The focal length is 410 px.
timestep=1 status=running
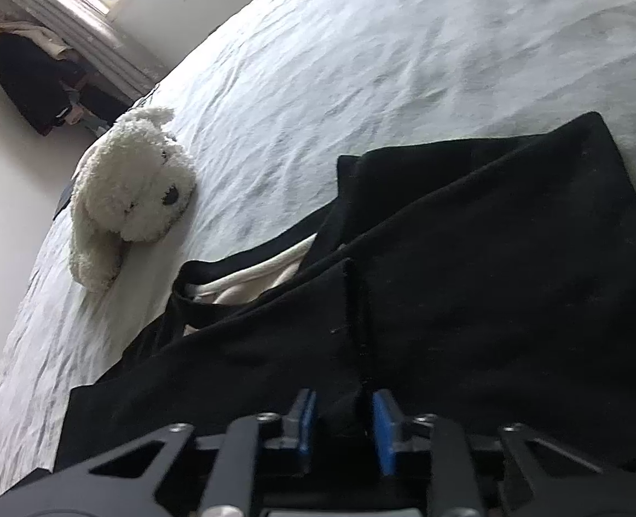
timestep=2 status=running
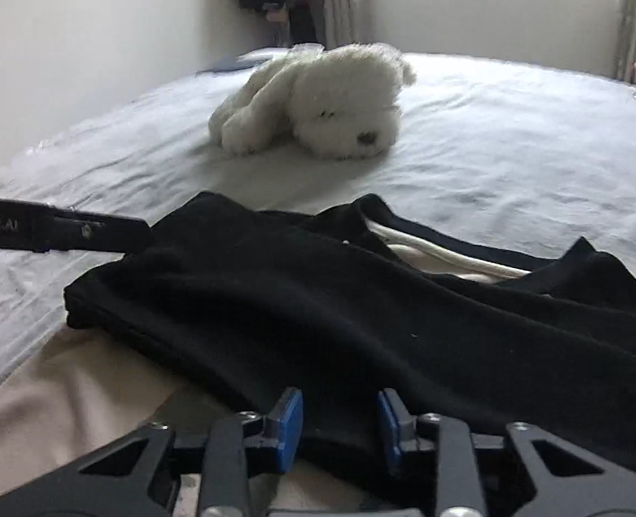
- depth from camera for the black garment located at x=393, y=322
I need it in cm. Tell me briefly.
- Depth: 18.8 centimetres.
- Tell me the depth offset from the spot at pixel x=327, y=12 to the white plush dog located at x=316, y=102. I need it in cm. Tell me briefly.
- Estimated -175.2 centimetres.
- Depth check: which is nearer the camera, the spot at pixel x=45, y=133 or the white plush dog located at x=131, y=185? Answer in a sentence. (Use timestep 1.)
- That's the white plush dog located at x=131, y=185.
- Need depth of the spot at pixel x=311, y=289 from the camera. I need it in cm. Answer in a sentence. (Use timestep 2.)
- I'd say 20.8 centimetres.
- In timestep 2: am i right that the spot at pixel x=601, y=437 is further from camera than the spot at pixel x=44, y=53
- no
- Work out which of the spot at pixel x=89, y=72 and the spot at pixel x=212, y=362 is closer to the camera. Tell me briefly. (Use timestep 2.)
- Should be the spot at pixel x=212, y=362.
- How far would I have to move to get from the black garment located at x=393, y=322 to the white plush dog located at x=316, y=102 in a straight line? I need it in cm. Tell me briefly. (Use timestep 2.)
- ~28.3 centimetres
